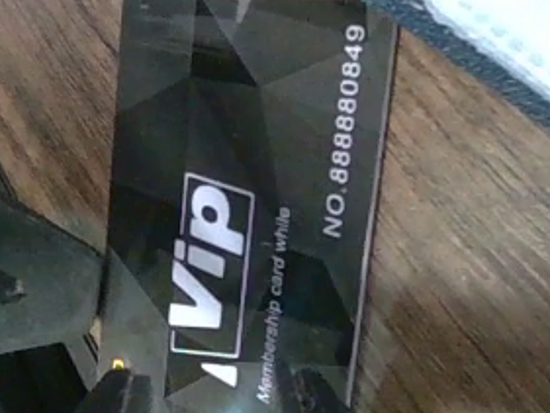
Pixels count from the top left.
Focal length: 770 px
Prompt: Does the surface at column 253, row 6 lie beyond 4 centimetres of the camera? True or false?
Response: True.

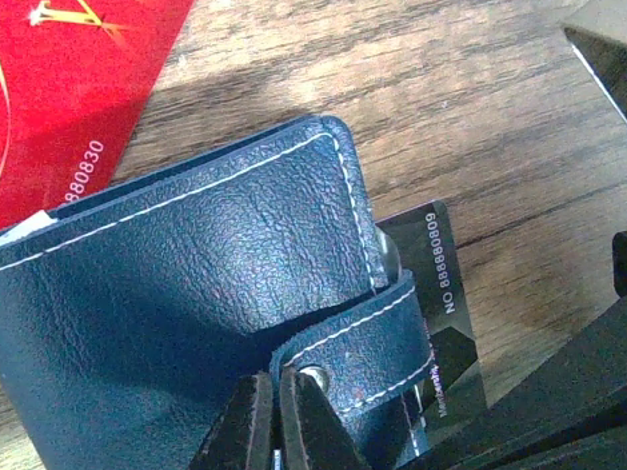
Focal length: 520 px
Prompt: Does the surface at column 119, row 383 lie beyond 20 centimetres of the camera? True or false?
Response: False.

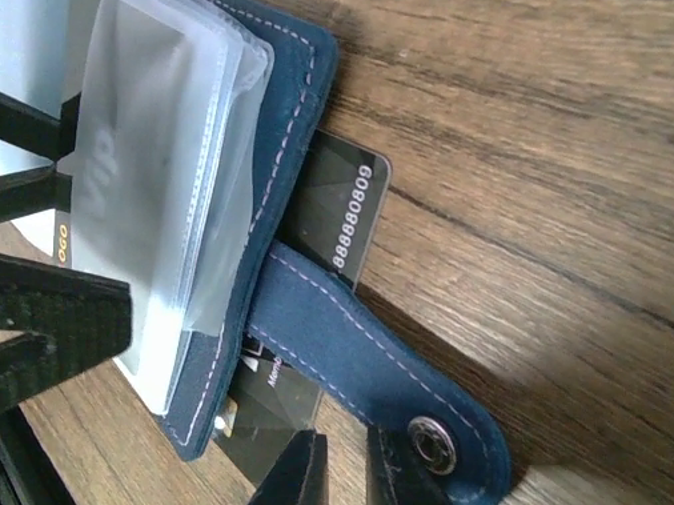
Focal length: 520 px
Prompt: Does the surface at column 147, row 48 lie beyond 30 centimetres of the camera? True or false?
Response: False.

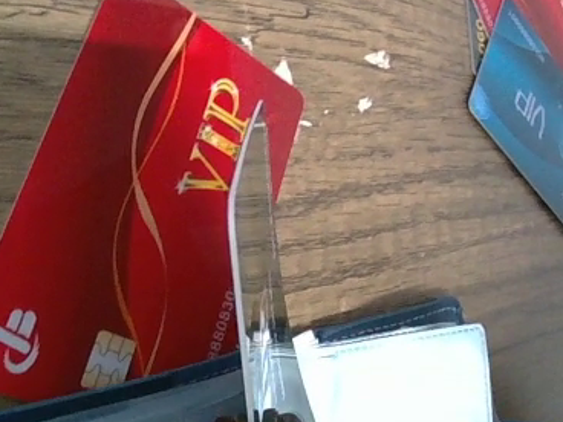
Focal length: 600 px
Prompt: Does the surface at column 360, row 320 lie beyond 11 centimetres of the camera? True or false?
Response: True.

